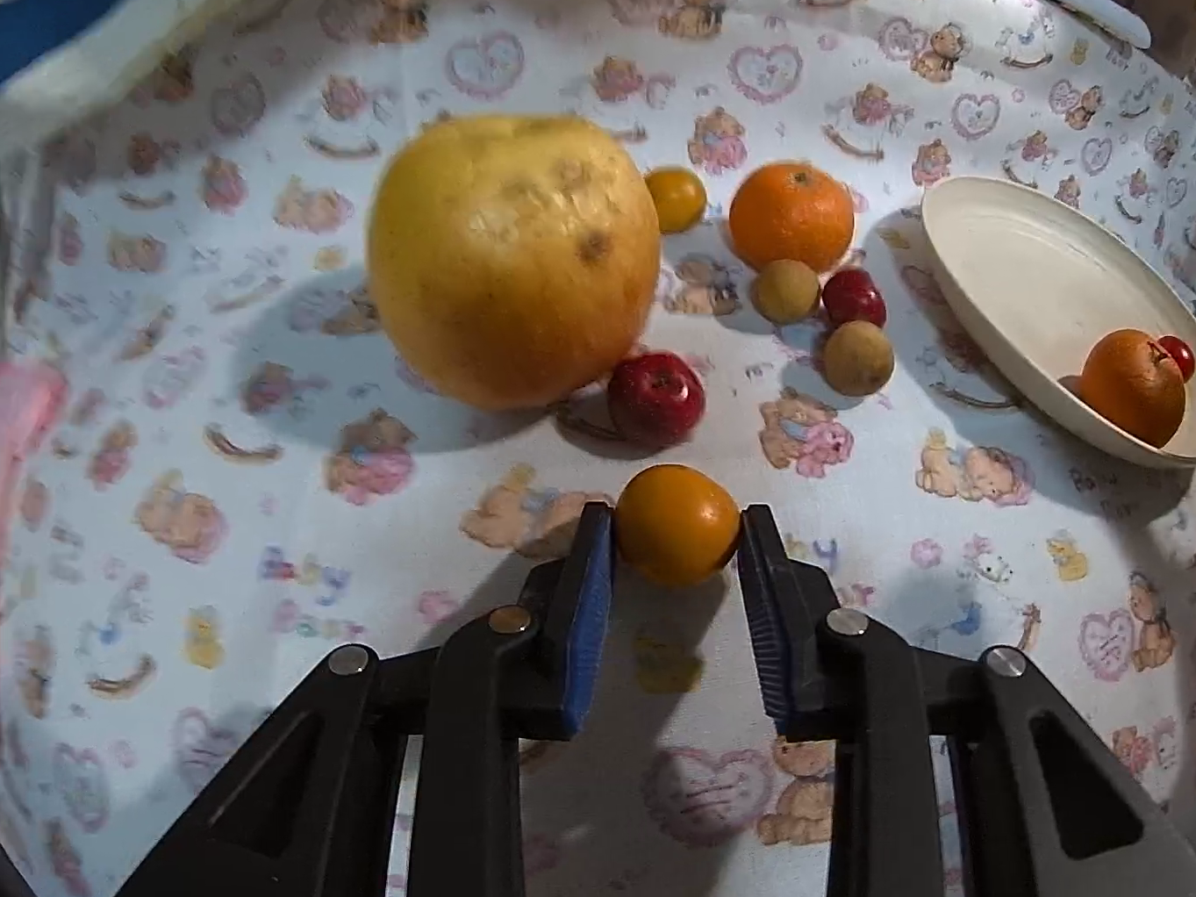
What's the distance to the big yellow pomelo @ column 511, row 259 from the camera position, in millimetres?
It's 113 millimetres away.
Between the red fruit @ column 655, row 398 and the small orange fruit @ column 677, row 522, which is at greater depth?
The red fruit.
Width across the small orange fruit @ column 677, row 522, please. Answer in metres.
Something like 0.028 metres.
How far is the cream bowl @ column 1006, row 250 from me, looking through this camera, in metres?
Depth: 0.239 metres.
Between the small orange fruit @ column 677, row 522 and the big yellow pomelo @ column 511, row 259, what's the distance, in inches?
~2.6 inches
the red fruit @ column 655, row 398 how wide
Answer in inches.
Close to 1.1 inches.
